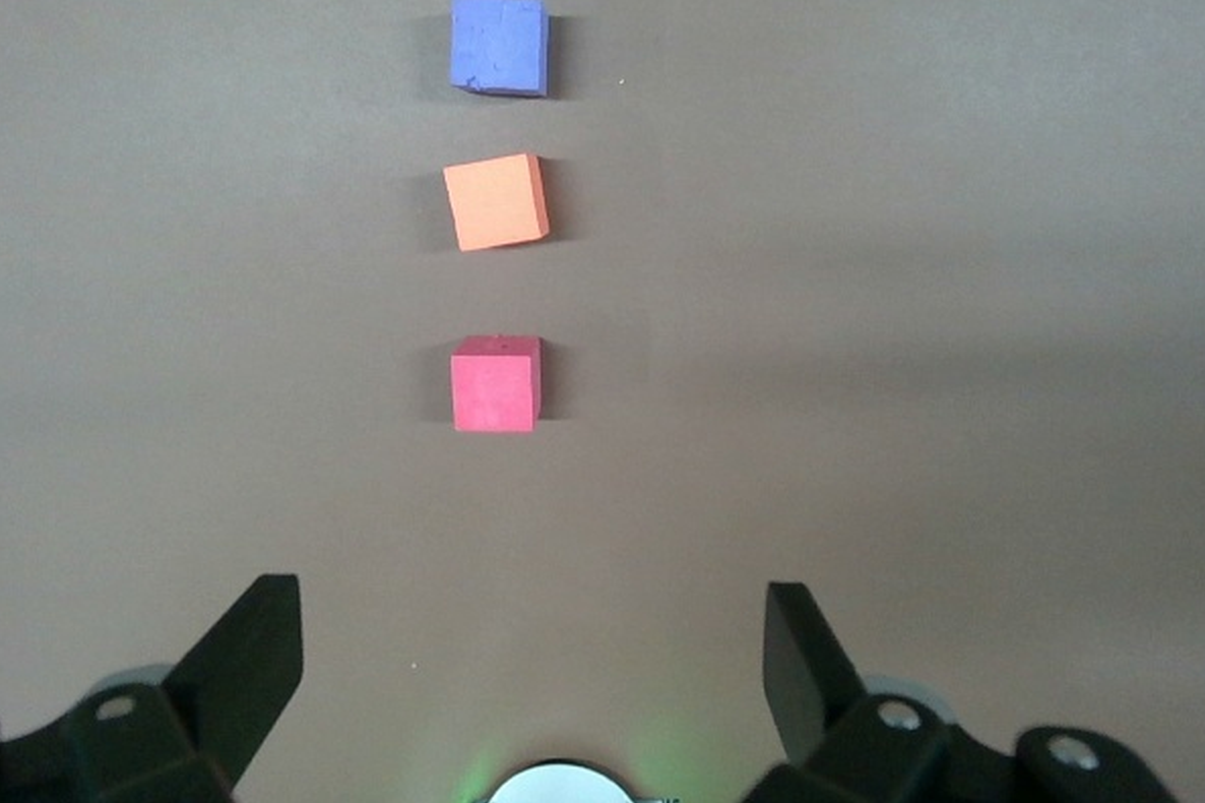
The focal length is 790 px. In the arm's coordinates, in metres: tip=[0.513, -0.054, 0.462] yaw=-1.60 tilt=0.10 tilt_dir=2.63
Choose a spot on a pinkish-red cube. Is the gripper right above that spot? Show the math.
Pinkish-red cube: at (492, 368)
Spot straight below the gripper: (597, 303)
Offset right in the image ≈ -0.077 m
Offset up in the image ≈ -0.040 m
Image right, in the arm's axes = (cos(yaw), sin(yaw)) = (cos(-1.60), sin(-1.60)) = (-0.029, -1.000)
Image up, in the arm's axes = (-sin(yaw), cos(yaw)) = (1.000, -0.029)
Move = offset right × image right + offset up × image up = -0.077 × (-0.029, -1.000) + (-0.040) × (1.000, -0.029) = (-0.038, 0.078) m
New position = tip + move = (0.513, -0.054) + (-0.038, 0.078) = (0.475, 0.024) m
Distance to move = √((-0.038)² + 0.078²) = 0.087 m
Lined up (within 0.02 m)? 0.087 ≥ 0.02, so no
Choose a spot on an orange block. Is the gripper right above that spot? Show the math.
Orange block: at (498, 198)
Spot straight below the gripper: (597, 303)
Offset right in the image ≈ -0.066 m
Offset up in the image ≈ 0.084 m
Image right, in the arm's axes = (cos(yaw), sin(yaw)) = (cos(-1.60), sin(-1.60)) = (-0.029, -1.000)
Image up, in the arm's axes = (-sin(yaw), cos(yaw)) = (1.000, -0.029)
Move = offset right × image right + offset up × image up = -0.066 × (-0.029, -1.000) + 0.084 × (1.000, -0.029) = (0.086, 0.064) m
New position = tip + move = (0.513, -0.054) + (0.086, 0.064) = (0.599, 0.010) m
Distance to move = √(0.086² + 0.064²) = 0.107 m
Lined up (within 0.02 m)? 0.107 ≥ 0.02, so no
